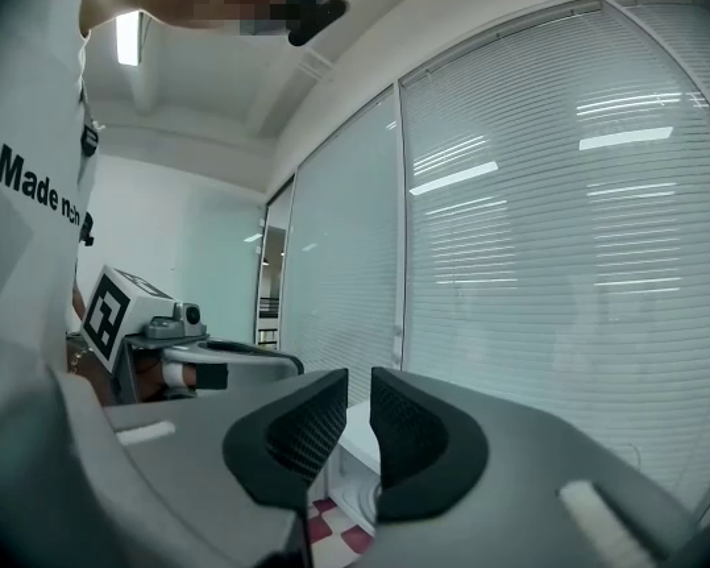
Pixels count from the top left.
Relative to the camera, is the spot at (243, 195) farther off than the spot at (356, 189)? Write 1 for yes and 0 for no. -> 1
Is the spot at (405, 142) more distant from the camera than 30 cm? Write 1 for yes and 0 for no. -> 1
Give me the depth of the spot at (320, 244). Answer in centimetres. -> 121.9
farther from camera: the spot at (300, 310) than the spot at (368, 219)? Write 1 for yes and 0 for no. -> 1
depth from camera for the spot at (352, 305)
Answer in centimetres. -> 94.0
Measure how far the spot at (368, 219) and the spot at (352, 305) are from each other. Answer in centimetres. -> 41.3
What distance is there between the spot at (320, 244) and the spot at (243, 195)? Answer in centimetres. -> 199.1
